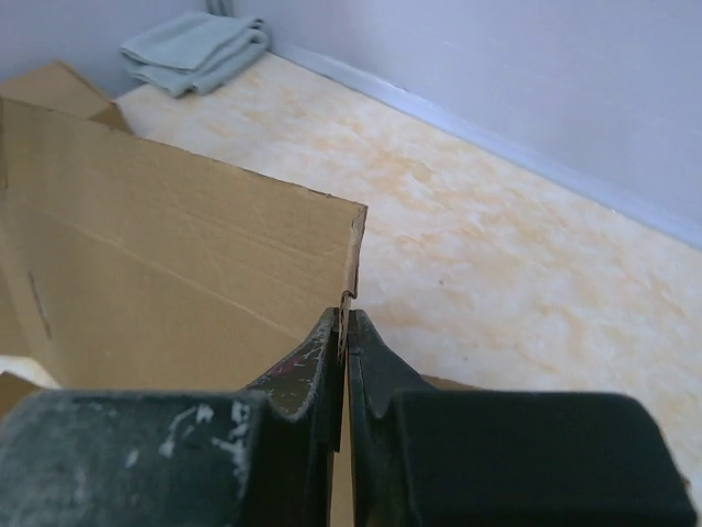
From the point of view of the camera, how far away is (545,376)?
349 millimetres

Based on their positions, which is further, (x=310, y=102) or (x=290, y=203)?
(x=310, y=102)

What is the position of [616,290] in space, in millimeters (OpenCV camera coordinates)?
(246, 22, 393)

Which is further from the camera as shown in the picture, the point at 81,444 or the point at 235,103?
the point at 235,103

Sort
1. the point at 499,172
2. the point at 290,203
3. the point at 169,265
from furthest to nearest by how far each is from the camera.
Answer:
the point at 499,172, the point at 169,265, the point at 290,203

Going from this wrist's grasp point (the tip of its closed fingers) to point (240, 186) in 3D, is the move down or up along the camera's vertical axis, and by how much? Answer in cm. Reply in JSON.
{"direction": "up", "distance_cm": 5.2}

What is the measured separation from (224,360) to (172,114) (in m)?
0.53

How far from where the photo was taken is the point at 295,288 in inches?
6.72

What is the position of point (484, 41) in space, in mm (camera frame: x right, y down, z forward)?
(149, -251, 475)

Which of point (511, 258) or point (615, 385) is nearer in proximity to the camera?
point (615, 385)

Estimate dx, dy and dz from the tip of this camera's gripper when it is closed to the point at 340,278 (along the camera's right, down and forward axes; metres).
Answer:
(0.000, -0.016, 0.013)

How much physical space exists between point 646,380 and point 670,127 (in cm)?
23.7

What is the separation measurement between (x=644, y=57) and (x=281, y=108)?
426mm

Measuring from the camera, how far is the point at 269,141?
1.839 feet

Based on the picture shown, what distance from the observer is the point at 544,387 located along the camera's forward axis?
0.34 metres

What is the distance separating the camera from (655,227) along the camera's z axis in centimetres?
43.6

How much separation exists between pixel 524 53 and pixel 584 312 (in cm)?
27.7

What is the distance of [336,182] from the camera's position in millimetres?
504

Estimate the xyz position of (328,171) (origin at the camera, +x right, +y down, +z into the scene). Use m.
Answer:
(-0.027, -0.114, 0.516)

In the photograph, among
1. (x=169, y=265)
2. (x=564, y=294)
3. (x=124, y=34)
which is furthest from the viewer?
(x=124, y=34)

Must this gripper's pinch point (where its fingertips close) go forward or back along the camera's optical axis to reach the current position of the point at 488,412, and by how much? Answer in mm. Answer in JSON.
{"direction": "back", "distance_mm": 116}

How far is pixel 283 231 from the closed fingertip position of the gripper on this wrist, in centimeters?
4.5

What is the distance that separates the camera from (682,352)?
13.92 inches

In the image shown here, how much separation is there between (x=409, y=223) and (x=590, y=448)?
433mm

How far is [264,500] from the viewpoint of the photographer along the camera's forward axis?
3.9 cm

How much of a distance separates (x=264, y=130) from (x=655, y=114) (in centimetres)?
44.1

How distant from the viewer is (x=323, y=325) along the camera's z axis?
125 millimetres
